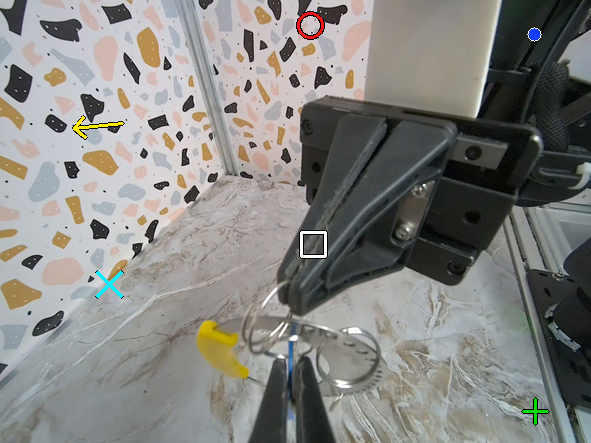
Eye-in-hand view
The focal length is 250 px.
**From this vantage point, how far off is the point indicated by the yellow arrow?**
436 millimetres

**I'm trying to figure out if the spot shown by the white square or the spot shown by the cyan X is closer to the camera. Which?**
the spot shown by the white square

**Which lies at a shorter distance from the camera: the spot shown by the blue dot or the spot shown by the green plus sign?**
the spot shown by the blue dot

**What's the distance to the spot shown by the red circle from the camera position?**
540 millimetres

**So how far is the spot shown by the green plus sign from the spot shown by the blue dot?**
371 millimetres

